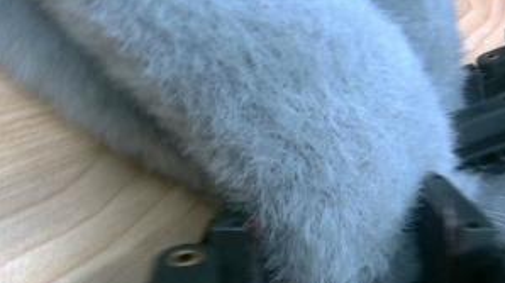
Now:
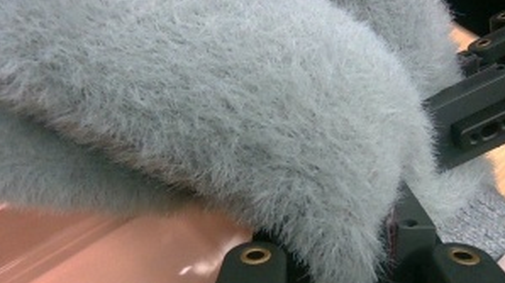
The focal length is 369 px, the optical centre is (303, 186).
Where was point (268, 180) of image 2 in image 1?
moved
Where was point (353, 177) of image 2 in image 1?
moved
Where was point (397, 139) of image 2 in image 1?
moved
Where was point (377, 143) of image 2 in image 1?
moved
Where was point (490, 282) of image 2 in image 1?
on the gripper
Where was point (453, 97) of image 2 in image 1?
moved
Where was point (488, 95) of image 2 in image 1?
moved
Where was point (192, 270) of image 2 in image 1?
out of view
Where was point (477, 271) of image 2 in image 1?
on the gripper
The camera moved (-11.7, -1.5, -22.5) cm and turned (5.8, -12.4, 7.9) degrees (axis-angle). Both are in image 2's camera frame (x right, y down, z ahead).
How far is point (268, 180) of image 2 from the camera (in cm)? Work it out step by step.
In image 1: it moved, so can't triangulate
Depth by eye ≈ 7.3 cm
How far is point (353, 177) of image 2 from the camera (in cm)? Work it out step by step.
In image 1: it moved, so can't triangulate
Depth by eye ≈ 7.6 cm
